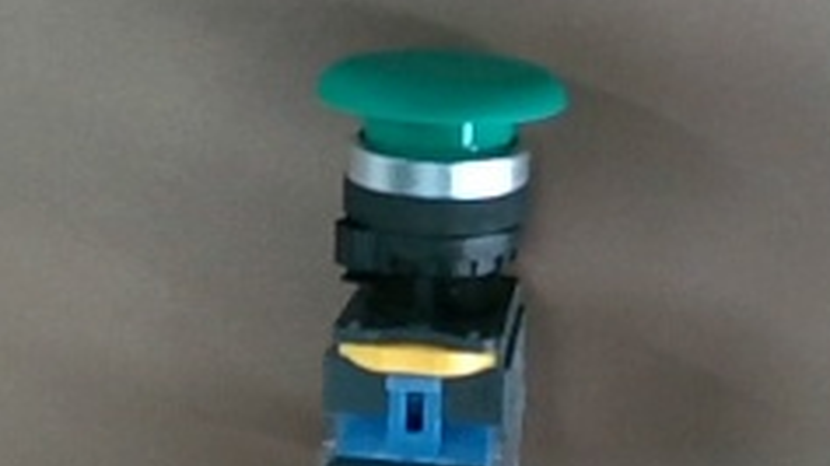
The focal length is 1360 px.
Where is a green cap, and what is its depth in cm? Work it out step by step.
Location: (439, 106)
Edges: (327, 105), (565, 105)
Apparent size = 565 - 327 = 238 px
True size ≈ 3.6 cm
Distance = focal length · true size / apparent size = 1360 · 3.6 / 238 = 20.6 cm
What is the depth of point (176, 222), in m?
0.240
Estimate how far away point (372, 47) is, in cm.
23.1
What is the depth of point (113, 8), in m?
0.233
